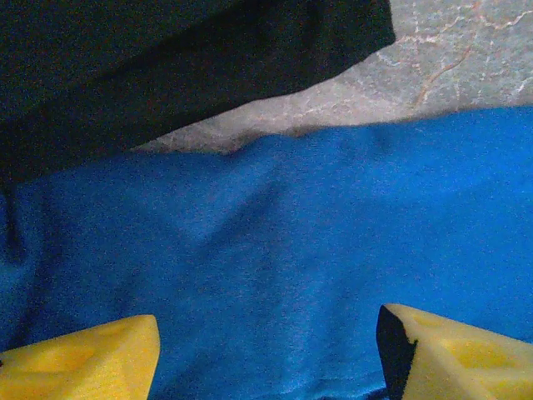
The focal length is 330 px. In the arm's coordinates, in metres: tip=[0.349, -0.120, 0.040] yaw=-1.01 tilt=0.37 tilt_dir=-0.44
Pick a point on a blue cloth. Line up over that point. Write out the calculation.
Blue cloth: at (265, 253)
Going straight down, the gripper lands at: (245, 282)
Error right in the image ≈ 0.007 m
Error up in the image ≈ 0.010 m
Image right, in the arm's axes = (cos(yaw), sin(yaw)) = (cos(-1.01), sin(-1.01)) = (0.532, -0.847)
Image up, in the arm's axes = (-sin(yaw), cos(yaw)) = (0.847, 0.532)
Move = error right × image right + error up × image up = 0.007 × (0.532, -0.847) + 0.010 × (0.847, 0.532) = (0.012, -0.001) m
Target = tip + move = (0.349, -0.120) + (0.012, -0.001) = (0.361, -0.121) m
Length of the move = √(0.012² + (-0.001)²) = 0.012 m
Lined up already (within 0.02 m)? 0.012 < 0.02, so yes
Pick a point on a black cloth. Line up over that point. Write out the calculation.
Black cloth: at (97, 71)
Going straight down, the gripper lands at: (245, 282)
Error right in the image ≈ -0.035 m
Error up in the image ≈ 0.065 m
Image right, in the arm's axes = (cos(yaw), sin(yaw)) = (cos(-1.01), sin(-1.01)) = (0.532, -0.847)
Image up, in the arm's axes = (-sin(yaw), cos(yaw)) = (0.847, 0.532)
Move = error right × image right + error up × image up = -0.035 × (0.532, -0.847) + 0.065 × (0.847, 0.532) = (0.036, 0.064) m
Target = tip + move = (0.349, -0.120) + (0.036, 0.064) = (0.385, -0.056) m
Length of the move = √(0.036² + 0.064²) = 0.073 m
Lined up already (within 0.02 m)? 0.073 ≥ 0.02, so no
